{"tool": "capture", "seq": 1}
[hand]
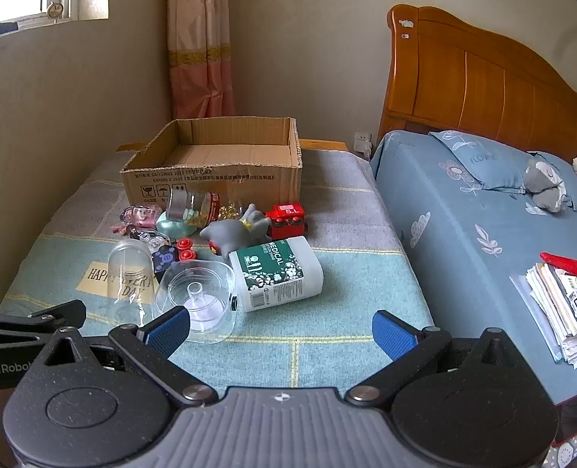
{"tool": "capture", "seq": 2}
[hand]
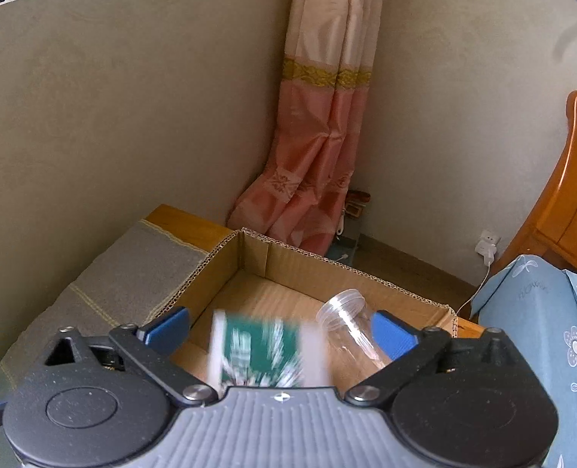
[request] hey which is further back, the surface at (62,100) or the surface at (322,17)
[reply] The surface at (322,17), I'd say.
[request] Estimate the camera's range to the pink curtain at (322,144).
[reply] 0.731 m or so.
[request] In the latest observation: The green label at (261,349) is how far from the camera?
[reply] The camera is 0.109 m from the green label at (261,349).
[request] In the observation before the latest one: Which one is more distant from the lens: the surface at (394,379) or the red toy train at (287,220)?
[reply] The red toy train at (287,220) is more distant.
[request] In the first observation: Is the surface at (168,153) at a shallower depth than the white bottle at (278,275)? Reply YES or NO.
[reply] NO
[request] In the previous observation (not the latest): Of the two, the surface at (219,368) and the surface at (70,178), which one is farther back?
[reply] The surface at (70,178) sits farther back.
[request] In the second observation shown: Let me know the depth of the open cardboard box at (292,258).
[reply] I'd estimate 0.299 m.
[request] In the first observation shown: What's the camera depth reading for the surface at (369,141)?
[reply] About 1.360 m.
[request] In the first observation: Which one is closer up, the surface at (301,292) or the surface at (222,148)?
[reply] Should be the surface at (301,292).
